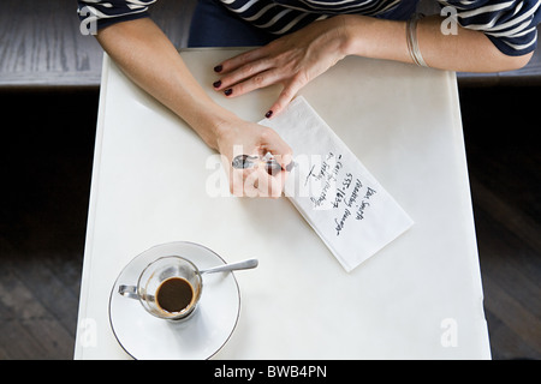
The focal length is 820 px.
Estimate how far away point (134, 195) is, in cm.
94.6
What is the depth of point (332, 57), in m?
0.980
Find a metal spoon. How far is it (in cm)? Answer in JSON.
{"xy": [231, 267], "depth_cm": 88.7}
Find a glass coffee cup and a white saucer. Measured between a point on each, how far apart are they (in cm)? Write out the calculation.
Glass coffee cup: at (167, 288), depth ≈ 88.7 cm
White saucer: at (186, 331), depth ≈ 88.7 cm
Difference in the image plane ≈ 5.1 cm
Depth difference = 88.7 − 88.7 = 0.0 cm
Total distance = √(difference in the image plane² + depth difference²) = √(5.1² + 0.0²) = 5.1 cm
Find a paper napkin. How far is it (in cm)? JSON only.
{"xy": [336, 189], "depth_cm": 94.1}
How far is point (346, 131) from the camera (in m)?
0.967
